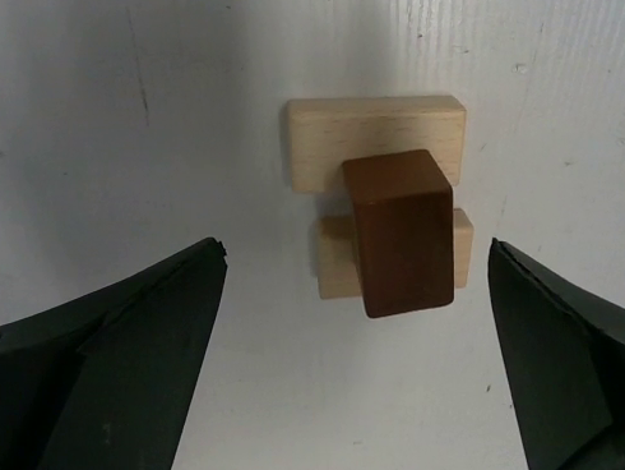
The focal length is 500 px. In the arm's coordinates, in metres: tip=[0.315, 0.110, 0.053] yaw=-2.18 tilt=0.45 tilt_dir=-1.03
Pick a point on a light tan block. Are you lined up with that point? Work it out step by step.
Light tan block: at (332, 132)
Where the gripper would land: (352, 243)
Error right in the picture ≈ -0.002 m
Error up in the picture ≈ 0.024 m
Picture right, in the arm's axes = (cos(yaw), sin(yaw)) = (cos(-2.18), sin(-2.18)) = (-0.572, -0.820)
Picture up, in the arm's axes = (-sin(yaw), cos(yaw)) = (0.820, -0.572)
Move = error right × picture right + error up × picture up = -0.002 × (-0.572, -0.820) + 0.024 × (0.820, -0.572) = (0.021, -0.012) m
New position = tip + move = (0.315, 0.110) + (0.021, -0.012) = (0.336, 0.098) m
Distance to move = √(0.021² + (-0.012)²) = 0.024 m
Lined up (within 0.02 m)? 0.024 ≥ 0.02, so no
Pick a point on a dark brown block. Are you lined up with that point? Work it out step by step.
Dark brown block: at (401, 193)
Where the gripper would land: (352, 243)
Error right in the picture ≈ 0.014 m
Error up in the picture ≈ 0.015 m
Picture right, in the arm's axes = (cos(yaw), sin(yaw)) = (cos(-2.18), sin(-2.18)) = (-0.572, -0.820)
Picture up, in the arm's axes = (-sin(yaw), cos(yaw)) = (0.820, -0.572)
Move = error right × picture right + error up × picture up = 0.014 × (-0.572, -0.820) + 0.015 × (0.820, -0.572) = (0.004, -0.020) m
New position = tip + move = (0.315, 0.110) + (0.004, -0.020) = (0.319, 0.090) m
Distance to move = √(0.004² + (-0.020)²) = 0.02040 m
Lined up (within 0.02 m)? 0.02040 ≥ 0.02, so no
